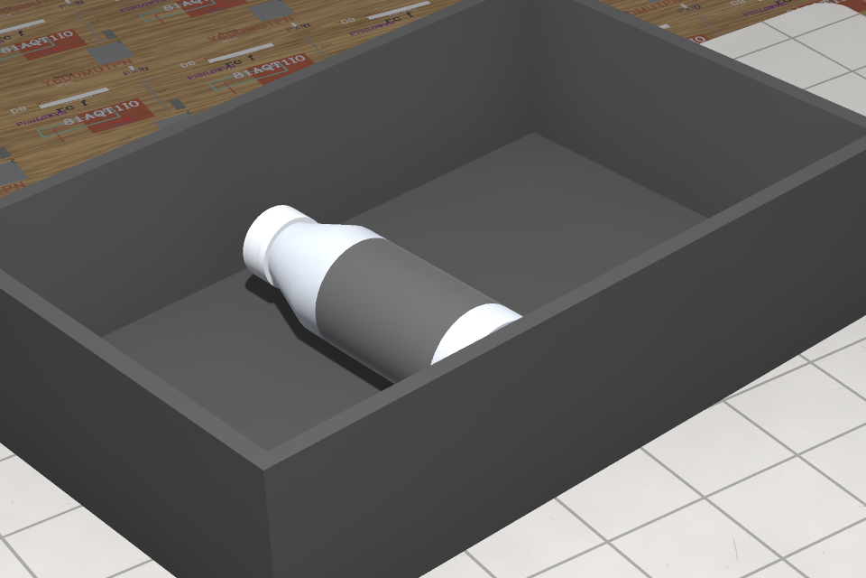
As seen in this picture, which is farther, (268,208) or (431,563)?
(268,208)

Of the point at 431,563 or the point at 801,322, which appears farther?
the point at 801,322

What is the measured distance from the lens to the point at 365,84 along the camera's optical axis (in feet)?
3.305

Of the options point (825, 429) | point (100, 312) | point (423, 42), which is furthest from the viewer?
point (423, 42)

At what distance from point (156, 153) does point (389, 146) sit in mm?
121

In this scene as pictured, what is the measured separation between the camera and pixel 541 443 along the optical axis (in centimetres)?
85.4

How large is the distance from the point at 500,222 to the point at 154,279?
0.147 m

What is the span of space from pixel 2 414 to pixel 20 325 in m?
0.054

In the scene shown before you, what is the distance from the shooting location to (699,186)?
101.6 centimetres

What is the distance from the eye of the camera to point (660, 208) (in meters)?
1.028

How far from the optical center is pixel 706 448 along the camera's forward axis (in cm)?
89.2

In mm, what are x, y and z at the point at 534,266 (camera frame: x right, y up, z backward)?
(40, 9, -994)

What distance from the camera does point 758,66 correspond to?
3.730 feet

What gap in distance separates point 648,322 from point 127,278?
0.214 meters

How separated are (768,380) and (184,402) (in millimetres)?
240

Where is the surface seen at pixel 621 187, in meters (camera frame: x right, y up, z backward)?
(0.079, 0.042, -1.044)

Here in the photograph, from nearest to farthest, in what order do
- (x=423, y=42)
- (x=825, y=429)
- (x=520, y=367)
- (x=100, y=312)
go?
(x=520, y=367) < (x=825, y=429) < (x=100, y=312) < (x=423, y=42)

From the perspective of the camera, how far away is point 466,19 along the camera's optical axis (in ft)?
3.386

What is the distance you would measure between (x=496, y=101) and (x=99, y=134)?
5.265 feet

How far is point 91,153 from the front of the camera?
8.490ft

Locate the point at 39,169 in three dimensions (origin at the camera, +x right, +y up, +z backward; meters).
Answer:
(-0.404, 0.122, -2.563)

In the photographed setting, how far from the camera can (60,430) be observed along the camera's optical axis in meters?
0.868
